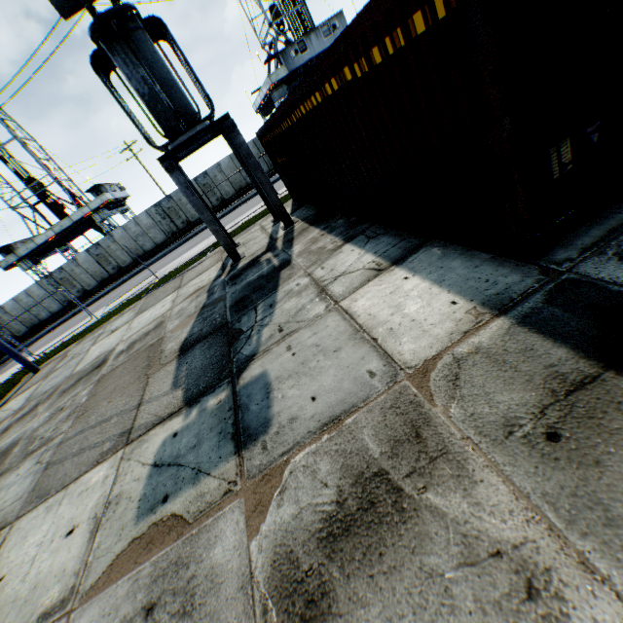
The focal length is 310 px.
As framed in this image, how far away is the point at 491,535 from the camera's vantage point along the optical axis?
1877mm

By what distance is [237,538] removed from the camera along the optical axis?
107 inches

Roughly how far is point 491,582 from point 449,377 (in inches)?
58.2

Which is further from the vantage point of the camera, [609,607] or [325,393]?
[325,393]

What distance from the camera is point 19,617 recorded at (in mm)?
3279

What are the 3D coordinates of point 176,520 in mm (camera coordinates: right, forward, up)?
(-1391, 3213, -2154)

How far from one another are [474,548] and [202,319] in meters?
6.97

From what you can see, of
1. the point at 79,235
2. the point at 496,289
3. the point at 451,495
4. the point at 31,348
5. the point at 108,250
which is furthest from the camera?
the point at 79,235

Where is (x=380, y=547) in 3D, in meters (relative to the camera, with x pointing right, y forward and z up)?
(0.47, 2.12, -1.61)

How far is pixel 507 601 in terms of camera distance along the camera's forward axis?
1.64 meters

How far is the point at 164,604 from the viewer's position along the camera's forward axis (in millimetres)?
2592

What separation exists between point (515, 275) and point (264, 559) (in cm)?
364

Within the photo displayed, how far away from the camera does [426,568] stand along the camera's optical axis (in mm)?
1914

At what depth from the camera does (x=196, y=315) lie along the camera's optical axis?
8203mm

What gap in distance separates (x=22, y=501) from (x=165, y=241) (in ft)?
85.4

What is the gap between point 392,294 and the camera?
4.36 m

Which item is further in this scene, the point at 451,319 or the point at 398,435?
the point at 451,319

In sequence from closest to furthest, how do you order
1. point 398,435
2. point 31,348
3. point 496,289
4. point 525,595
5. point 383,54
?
point 525,595 → point 398,435 → point 496,289 → point 383,54 → point 31,348

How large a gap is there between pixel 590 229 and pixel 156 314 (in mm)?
11000

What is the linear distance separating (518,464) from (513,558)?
1.80 ft

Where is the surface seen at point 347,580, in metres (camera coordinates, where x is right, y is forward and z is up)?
(0.24, 2.07, -1.79)

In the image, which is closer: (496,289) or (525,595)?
(525,595)

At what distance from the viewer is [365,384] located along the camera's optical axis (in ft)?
10.9
